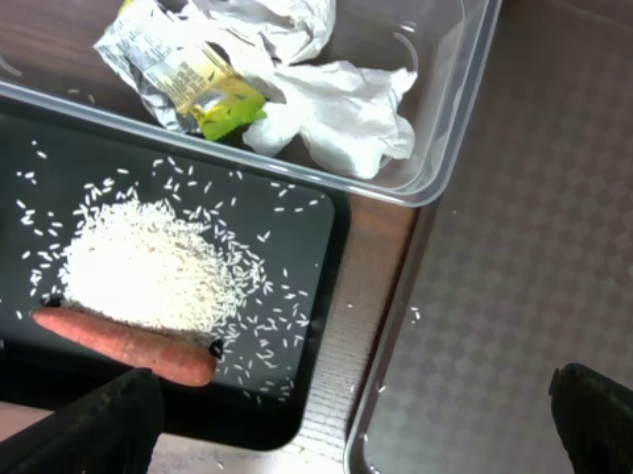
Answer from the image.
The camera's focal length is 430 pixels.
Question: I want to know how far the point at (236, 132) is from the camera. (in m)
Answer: The point at (236, 132) sits about 0.279 m away.

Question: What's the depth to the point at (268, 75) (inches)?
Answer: The depth is 10.6 in.

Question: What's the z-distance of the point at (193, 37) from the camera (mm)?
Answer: The depth is 286 mm.

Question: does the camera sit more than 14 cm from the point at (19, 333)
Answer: Yes.

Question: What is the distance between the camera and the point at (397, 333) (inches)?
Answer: 12.4 in from the camera.

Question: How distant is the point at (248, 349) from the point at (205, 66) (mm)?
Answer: roughly 199 mm

